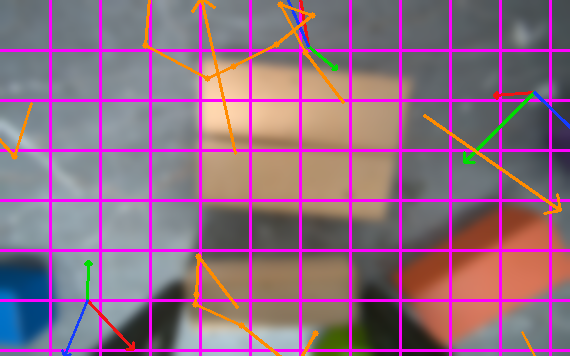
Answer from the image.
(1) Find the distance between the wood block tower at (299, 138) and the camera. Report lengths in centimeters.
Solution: 7.5 centimetres.
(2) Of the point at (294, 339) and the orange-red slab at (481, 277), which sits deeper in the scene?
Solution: The point at (294, 339).
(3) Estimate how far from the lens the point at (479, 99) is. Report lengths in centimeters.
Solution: 8.3 centimetres.
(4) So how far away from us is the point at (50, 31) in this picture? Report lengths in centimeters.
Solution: 8.4 centimetres.
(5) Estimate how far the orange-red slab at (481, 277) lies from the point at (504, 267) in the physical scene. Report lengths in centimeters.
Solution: 0.9 centimetres.
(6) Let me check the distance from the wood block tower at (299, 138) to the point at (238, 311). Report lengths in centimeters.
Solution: 7.3 centimetres.
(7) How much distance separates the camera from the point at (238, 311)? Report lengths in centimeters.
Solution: 8.7 centimetres.
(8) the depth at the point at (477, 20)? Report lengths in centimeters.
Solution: 7.8 centimetres.
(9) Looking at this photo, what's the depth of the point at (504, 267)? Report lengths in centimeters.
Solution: 7.9 centimetres.
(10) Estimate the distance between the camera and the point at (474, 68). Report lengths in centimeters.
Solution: 8.1 centimetres.
